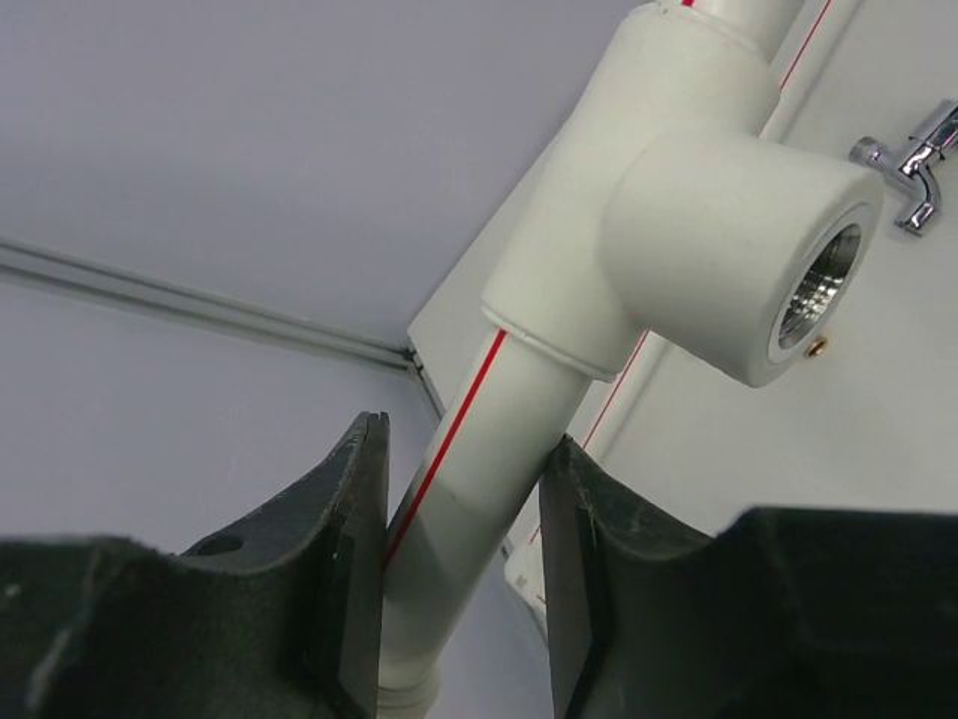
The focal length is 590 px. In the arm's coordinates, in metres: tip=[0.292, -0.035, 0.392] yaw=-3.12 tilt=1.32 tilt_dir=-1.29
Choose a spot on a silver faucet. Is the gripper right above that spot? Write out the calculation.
Silver faucet: at (906, 168)
Where the gripper would land: (852, 514)
Offset right in the image ≈ 0.081 m
Offset up in the image ≈ 0.226 m
Image right, in the arm's axes = (cos(yaw), sin(yaw)) = (cos(-3.12), sin(-3.12)) = (-1.000, -0.022)
Image up, in the arm's axes = (-sin(yaw), cos(yaw)) = (0.022, -1.000)
Move = offset right × image right + offset up × image up = 0.081 × (-1.000, -0.022) + 0.226 × (0.022, -1.000) = (-0.076, -0.228) m
Goal = tip + move = (0.292, -0.035) + (-0.076, -0.228) = (0.216, -0.263) m
Distance to move = √((-0.076)² + (-0.228)²) = 0.240 m
Lined up (within 0.02 m)? 0.240 ≥ 0.02, so no
